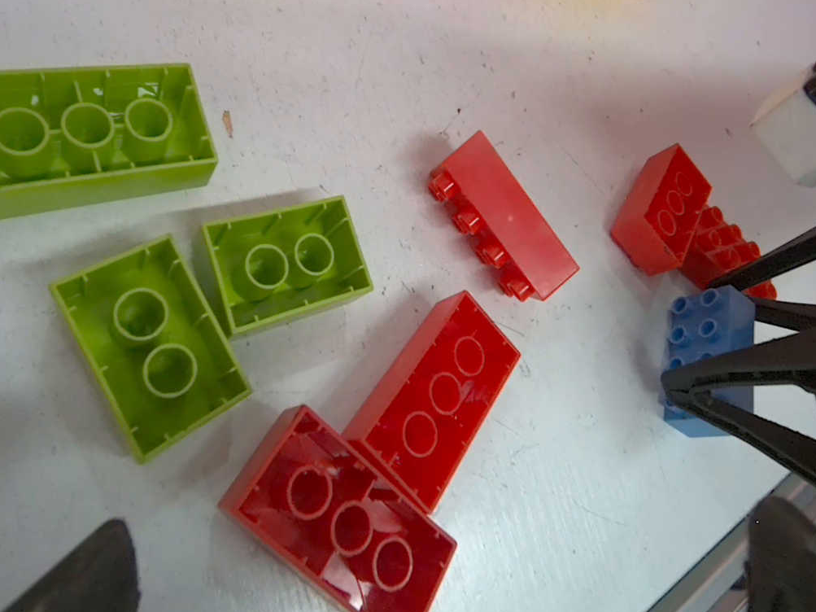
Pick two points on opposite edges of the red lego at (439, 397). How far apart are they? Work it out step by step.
True size ≈ 6.2 cm
Endpoints: (386, 474), (492, 323)
Size in the image = √((492 - 386)² + (474 - 323)²) = 184 px
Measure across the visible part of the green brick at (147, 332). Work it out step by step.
True size ≈ 4.8 cm
Endpoints: (111, 259), (195, 429)
Size in the image = √((195 - 111)² + (429 - 259)²) = 190 px
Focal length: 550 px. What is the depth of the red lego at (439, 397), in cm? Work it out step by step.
Depth = focal length · true size / size in the image = 550 · 6.2 / 184 = 18.5 cm
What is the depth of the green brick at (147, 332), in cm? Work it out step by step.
Depth = focal length · true size / size in the image = 550 · 4.8 / 190 = 13.9 cm
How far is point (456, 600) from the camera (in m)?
0.187
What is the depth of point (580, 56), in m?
0.316
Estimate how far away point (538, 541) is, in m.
0.209
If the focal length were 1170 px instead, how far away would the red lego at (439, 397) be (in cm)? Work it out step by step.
Depth = focal length · true size / size in the image = 1170 · 6.2 / 184 = 39.4 cm
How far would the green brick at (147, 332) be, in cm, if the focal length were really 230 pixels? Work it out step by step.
Depth = focal length · true size / size in the image = 230 · 4.8 / 190 = 5.8 cm
